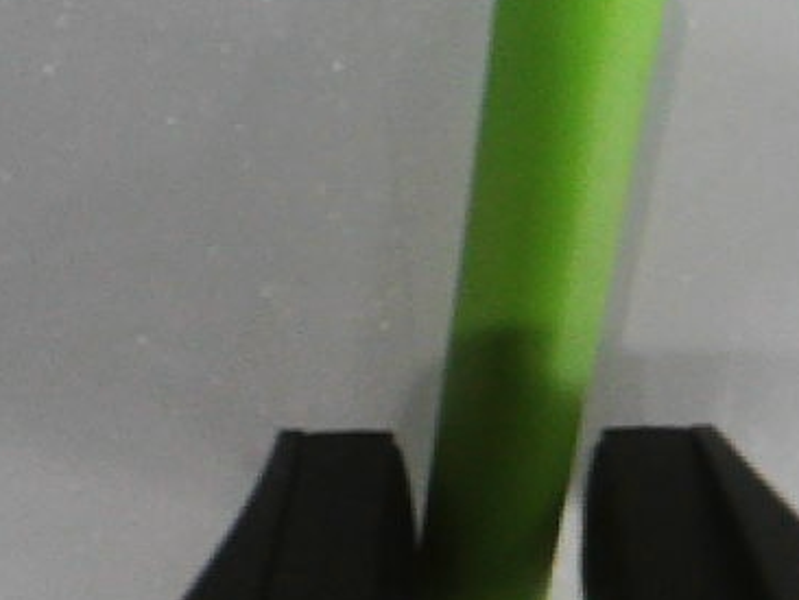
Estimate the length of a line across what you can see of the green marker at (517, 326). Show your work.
Physical size ≈ 1.4 cm
Edge pixels: (454, 318), (598, 338)
Size in pixels = sqrt((598 - 454)^2 + (338 - 318)^2) = 145 px
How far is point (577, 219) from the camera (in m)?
0.10
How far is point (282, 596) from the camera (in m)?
0.09
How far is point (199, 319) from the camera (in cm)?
11.6
